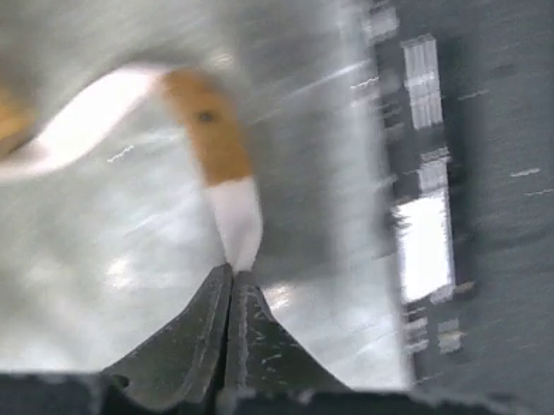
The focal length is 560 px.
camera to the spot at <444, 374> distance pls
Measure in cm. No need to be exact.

16 centimetres

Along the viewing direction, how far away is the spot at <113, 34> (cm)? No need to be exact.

13 centimetres

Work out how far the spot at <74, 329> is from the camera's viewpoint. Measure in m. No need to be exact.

0.17 metres

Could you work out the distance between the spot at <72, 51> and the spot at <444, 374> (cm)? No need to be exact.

13 centimetres

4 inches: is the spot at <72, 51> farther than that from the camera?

Yes

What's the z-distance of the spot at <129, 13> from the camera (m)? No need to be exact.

0.13 metres

